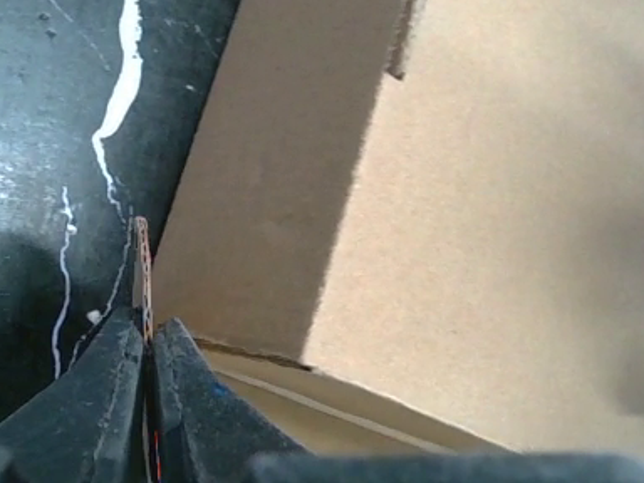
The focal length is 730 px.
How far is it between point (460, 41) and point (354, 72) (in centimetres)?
2.7

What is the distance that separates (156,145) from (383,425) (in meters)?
0.088

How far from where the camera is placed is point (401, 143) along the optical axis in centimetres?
15.5

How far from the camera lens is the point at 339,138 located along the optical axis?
0.152m

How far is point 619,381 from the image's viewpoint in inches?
8.40

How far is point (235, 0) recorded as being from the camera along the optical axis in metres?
0.201

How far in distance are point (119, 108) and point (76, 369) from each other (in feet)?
0.296

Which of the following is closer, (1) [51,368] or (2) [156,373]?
(2) [156,373]

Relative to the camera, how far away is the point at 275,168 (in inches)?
6.38

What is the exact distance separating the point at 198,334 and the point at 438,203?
0.190 ft

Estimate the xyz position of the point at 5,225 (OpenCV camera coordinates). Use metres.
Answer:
(-0.071, -0.004, 0.154)

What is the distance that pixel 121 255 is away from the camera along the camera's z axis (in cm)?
17.6

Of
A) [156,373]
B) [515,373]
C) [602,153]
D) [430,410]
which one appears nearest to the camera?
[156,373]

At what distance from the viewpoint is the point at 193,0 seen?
0.191 m

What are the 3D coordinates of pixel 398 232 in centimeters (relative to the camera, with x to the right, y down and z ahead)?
(1.4, -0.2, 15.3)

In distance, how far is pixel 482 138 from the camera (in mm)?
173

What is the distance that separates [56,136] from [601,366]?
15.0 centimetres

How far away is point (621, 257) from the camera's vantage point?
0.214 meters

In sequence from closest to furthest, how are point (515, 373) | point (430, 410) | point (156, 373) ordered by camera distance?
point (156, 373), point (430, 410), point (515, 373)

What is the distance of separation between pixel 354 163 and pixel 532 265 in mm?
61

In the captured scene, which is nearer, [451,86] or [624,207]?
[451,86]

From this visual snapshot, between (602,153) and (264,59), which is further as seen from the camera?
(602,153)

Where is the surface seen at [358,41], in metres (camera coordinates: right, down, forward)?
(0.007, -0.043, 0.160)
